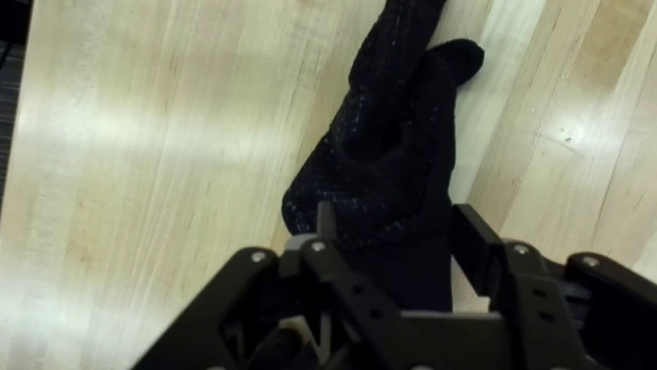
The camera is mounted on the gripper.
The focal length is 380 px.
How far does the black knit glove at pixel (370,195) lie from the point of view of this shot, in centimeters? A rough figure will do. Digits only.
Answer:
19
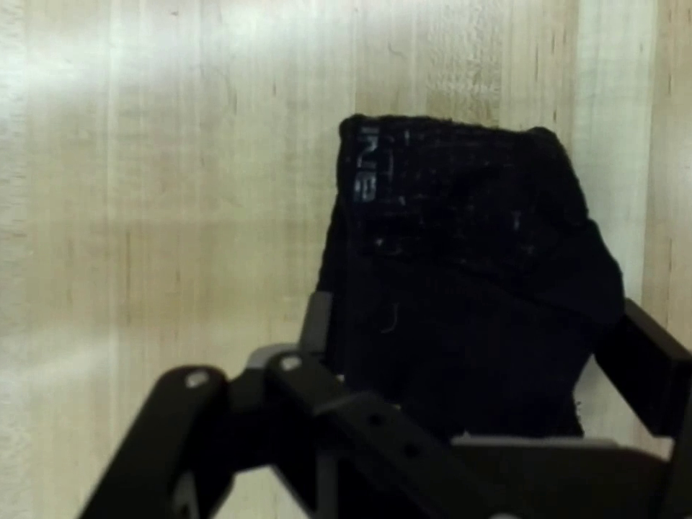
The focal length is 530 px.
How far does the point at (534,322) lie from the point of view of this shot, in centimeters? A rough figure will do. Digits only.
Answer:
15
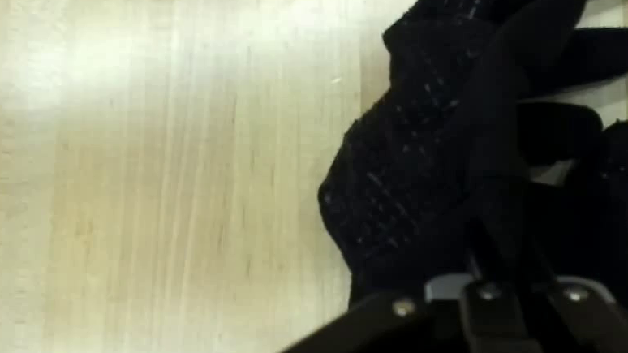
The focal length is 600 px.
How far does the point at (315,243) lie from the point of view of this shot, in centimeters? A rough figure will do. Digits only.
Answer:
24
